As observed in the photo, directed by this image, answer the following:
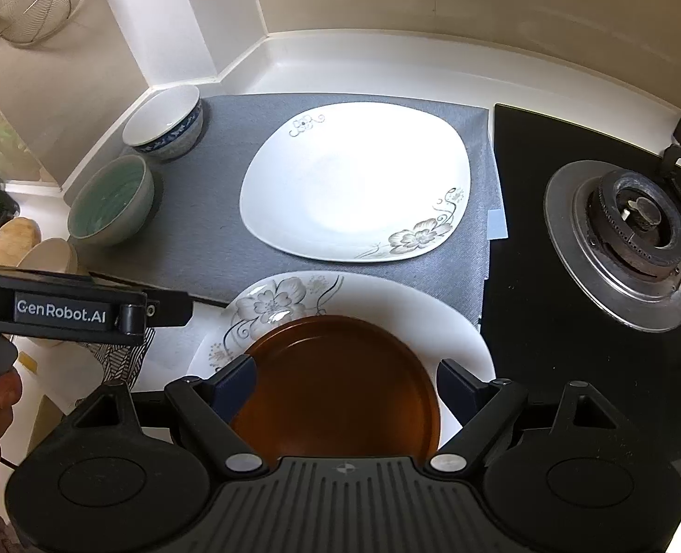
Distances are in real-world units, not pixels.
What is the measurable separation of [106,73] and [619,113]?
766 mm

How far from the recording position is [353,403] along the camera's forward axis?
0.234 m

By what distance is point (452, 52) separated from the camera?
0.412m

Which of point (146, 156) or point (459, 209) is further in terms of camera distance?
point (146, 156)

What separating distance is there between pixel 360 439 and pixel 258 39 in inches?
22.76

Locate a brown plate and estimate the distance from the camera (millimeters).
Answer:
[337,378], 244 millimeters

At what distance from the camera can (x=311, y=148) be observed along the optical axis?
364 mm

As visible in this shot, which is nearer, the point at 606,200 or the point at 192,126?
the point at 606,200

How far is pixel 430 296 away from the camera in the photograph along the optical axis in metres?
0.245

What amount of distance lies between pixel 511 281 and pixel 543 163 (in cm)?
16.5

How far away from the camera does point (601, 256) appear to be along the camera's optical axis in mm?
254

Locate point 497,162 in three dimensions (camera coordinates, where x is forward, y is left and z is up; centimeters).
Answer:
(33.3, -16.6, 12.2)

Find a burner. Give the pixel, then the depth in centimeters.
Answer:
(629,243), 22.5 centimeters

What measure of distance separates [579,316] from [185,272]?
1.177 ft

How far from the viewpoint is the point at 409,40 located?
41.9cm

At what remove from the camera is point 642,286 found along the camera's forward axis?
23.3 cm

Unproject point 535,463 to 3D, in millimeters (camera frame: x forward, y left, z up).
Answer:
(51, -36, -35)

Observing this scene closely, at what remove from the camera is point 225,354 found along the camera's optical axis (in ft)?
0.835

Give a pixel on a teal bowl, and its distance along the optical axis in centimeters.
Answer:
[111, 199], 37.5 centimeters

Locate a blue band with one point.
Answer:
(177, 133)

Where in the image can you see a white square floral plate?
[355,183]

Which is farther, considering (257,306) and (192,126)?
(192,126)
